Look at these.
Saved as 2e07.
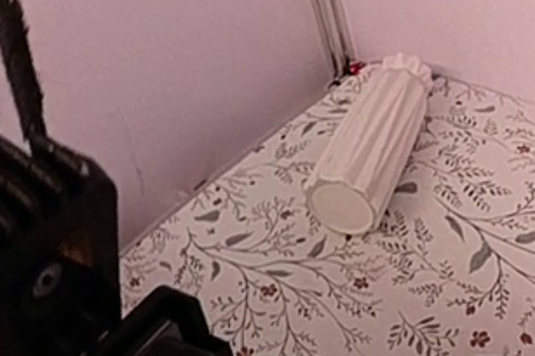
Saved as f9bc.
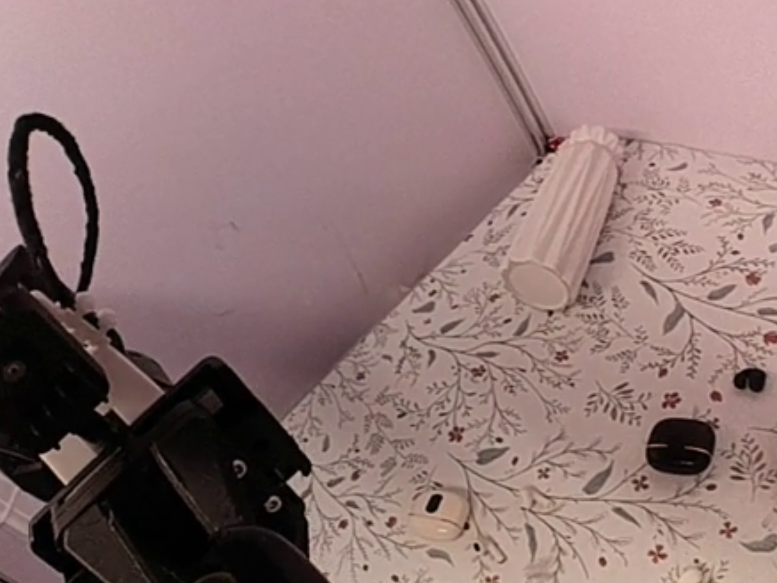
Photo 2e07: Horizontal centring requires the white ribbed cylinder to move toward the left.
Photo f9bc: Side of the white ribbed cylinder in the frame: right.
